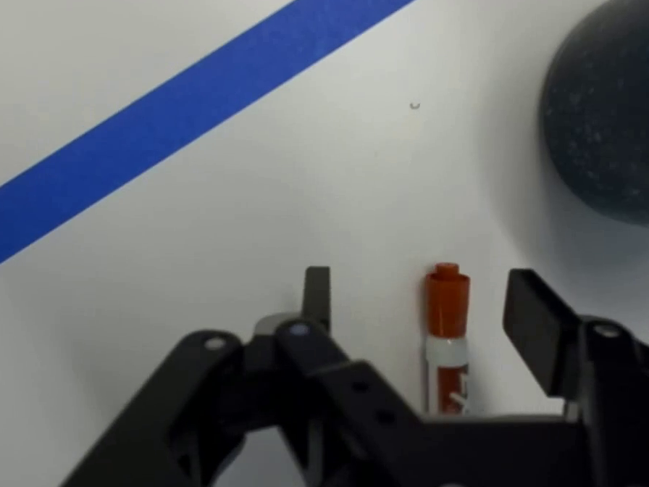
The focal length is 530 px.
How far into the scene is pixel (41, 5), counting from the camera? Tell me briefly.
Pixel (41, 5) lies at roughly 7.6 in from the camera.
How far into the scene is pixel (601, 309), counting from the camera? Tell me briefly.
Pixel (601, 309) lies at roughly 9.1 in from the camera.
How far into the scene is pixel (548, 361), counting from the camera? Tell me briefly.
Pixel (548, 361) lies at roughly 5.4 in from the camera.
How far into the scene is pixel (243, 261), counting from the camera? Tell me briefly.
Pixel (243, 261) lies at roughly 8.4 in from the camera.
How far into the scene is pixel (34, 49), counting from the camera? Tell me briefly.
Pixel (34, 49) lies at roughly 7.7 in from the camera.
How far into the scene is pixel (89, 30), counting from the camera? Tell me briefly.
Pixel (89, 30) lies at roughly 7.7 in from the camera.
